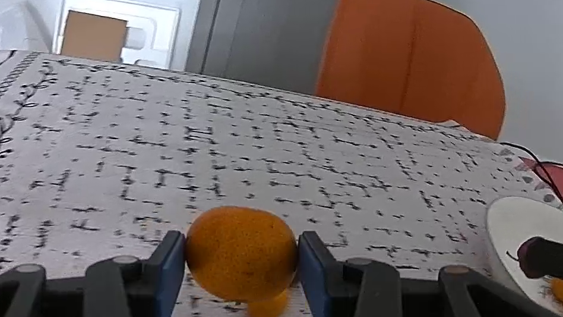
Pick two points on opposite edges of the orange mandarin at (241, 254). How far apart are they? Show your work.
Physical size ~ 3.0 cm
Opposite edges: (237, 301), (245, 208)
Size in the image = sqrt((245 - 237)**2 + (301 - 208)**2) = 93 px
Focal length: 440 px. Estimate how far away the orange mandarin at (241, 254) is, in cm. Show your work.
Distance = focal length * physical size / size in the image = 440 * 3.0 / 93 = 14.2 cm
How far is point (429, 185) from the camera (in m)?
0.419
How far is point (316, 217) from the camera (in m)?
0.322
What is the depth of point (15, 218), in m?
0.241
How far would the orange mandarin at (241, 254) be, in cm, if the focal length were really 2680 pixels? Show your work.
Distance = focal length * physical size / size in the image = 2680 * 3.0 / 93 = 86.5 cm
